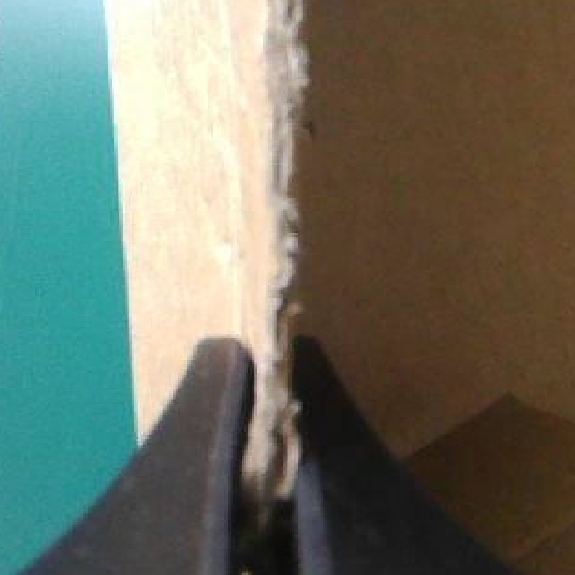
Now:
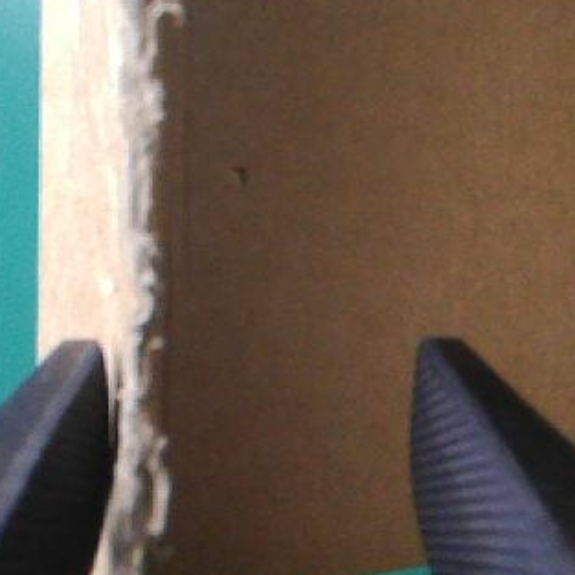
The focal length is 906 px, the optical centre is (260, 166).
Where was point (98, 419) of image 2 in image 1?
on the gripper
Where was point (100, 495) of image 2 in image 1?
on the gripper
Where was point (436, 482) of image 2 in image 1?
on the gripper
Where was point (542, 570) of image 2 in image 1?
on the gripper
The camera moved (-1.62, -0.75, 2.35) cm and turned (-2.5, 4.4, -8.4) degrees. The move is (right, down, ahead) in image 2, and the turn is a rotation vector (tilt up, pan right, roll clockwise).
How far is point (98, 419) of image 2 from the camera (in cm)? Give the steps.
Match in image 1: it moves with the camera, so can't triangulate
Depth by eye ≈ 10.7 cm
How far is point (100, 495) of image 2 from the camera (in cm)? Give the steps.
Match in image 1: it moves with the camera, so can't triangulate
Depth by eye ≈ 10.9 cm
